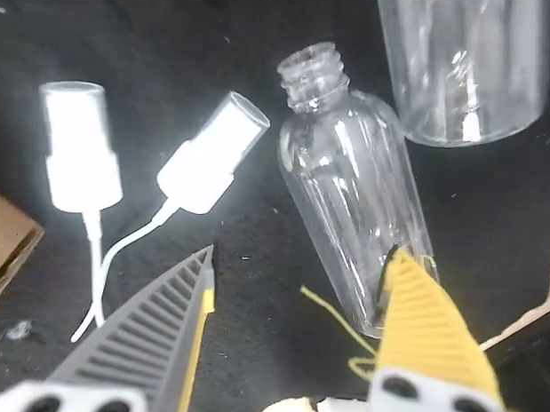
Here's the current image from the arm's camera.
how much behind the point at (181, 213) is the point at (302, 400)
Around 6.4 centimeters deeper.
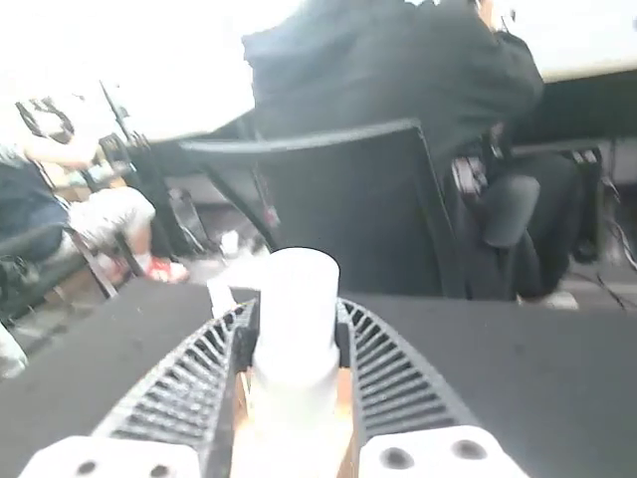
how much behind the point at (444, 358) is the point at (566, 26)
Around 92.2 centimeters deeper.
